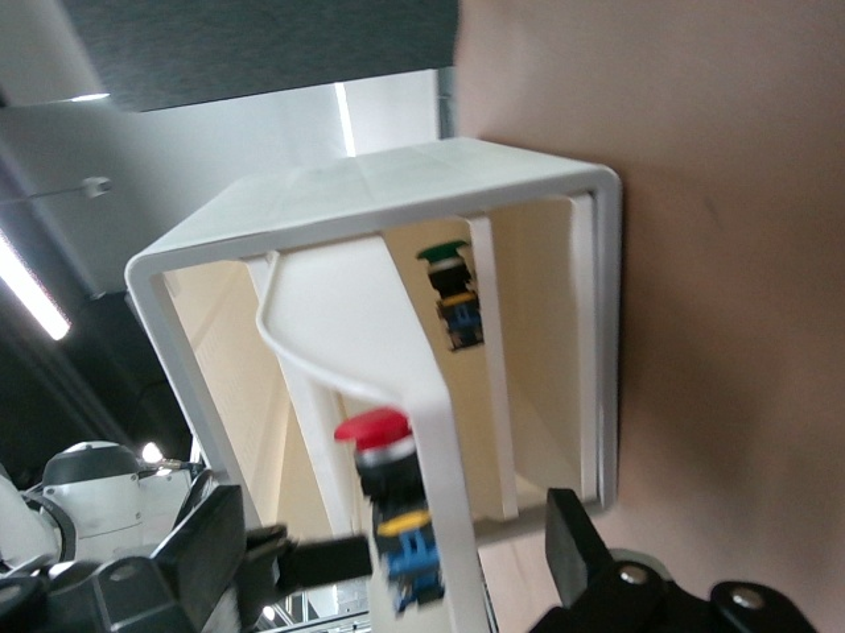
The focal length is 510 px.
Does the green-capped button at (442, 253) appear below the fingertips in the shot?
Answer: No
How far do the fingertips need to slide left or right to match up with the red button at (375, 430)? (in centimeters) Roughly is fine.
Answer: Left 1 centimeter
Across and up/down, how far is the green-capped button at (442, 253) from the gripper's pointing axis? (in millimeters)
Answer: Right 22 millimeters; up 93 millimeters
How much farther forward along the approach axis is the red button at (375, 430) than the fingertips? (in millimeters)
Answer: ~43 millimeters
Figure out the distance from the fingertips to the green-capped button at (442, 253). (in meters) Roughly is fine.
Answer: ~0.23 meters
